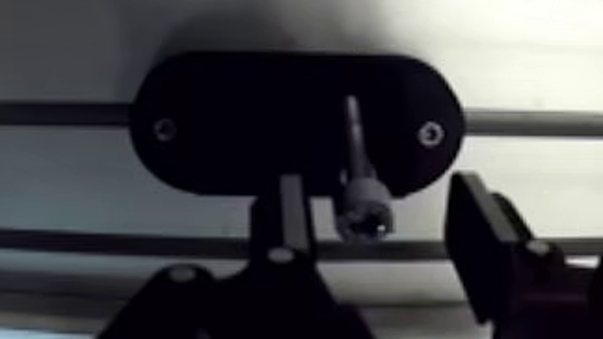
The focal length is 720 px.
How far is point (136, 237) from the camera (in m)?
0.252
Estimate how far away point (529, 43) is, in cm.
21.5
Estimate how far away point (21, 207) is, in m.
0.243
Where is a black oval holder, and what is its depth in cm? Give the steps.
Pixel: (231, 122)
Edge pixels: (129, 122), (466, 126)
Span in pixels = sqrt((466 - 129)**2 + (126 - 122)**2) = 337 px
True span ~ 10.5 cm
Depth = focal length * true span / span in pixels = 720 * 10.5 / 337 = 22.4 cm
